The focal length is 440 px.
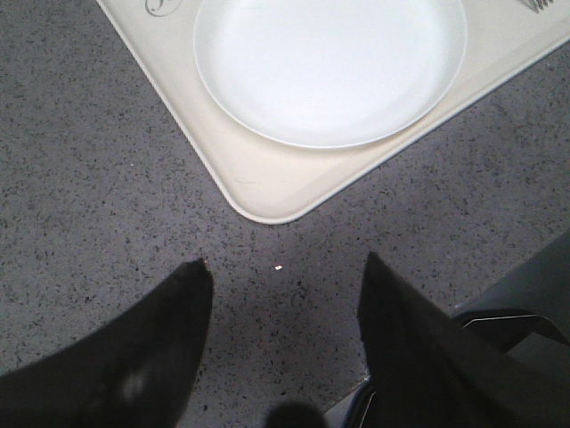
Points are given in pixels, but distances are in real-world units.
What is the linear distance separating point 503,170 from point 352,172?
0.092m

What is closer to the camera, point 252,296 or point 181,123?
point 252,296

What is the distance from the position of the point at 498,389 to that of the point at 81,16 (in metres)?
0.381

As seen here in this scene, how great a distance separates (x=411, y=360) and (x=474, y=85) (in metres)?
0.252

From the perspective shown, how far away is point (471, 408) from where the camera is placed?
68 mm

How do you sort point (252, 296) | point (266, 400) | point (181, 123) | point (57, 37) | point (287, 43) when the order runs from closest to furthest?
point (266, 400) < point (252, 296) < point (181, 123) < point (287, 43) < point (57, 37)

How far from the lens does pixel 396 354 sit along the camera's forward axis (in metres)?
0.096

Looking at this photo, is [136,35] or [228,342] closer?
[228,342]

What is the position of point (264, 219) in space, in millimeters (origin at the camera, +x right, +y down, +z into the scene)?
(-13, 16, 267)

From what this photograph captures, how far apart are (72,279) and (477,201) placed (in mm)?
251

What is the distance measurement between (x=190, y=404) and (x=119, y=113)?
0.646 feet

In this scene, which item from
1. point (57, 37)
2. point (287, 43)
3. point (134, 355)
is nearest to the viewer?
point (134, 355)

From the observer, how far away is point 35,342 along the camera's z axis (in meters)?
0.257

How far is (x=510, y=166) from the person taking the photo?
272mm

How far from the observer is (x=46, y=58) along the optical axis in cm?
33.5

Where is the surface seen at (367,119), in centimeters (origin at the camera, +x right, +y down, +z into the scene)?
(5.4, -5.0, 28.9)

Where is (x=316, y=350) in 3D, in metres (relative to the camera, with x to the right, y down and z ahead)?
(0.017, 0.086, 0.242)

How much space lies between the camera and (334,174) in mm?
279

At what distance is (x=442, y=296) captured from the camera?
247 millimetres

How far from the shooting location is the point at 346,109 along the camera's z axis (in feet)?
0.964

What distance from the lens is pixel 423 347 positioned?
83 mm
